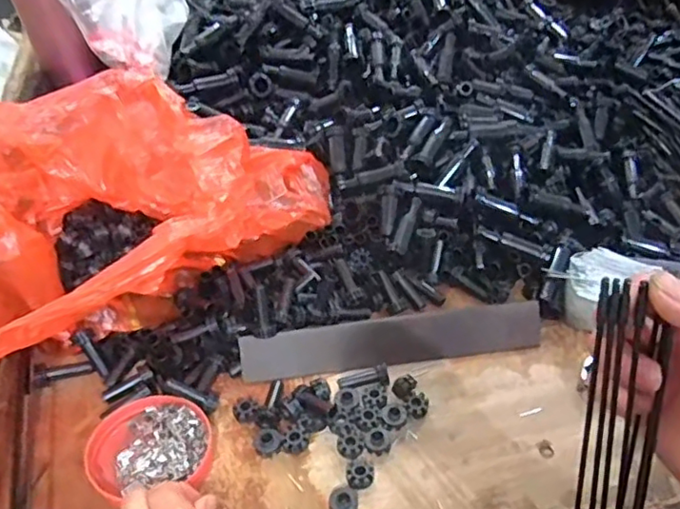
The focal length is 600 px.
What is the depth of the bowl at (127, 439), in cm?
42.0
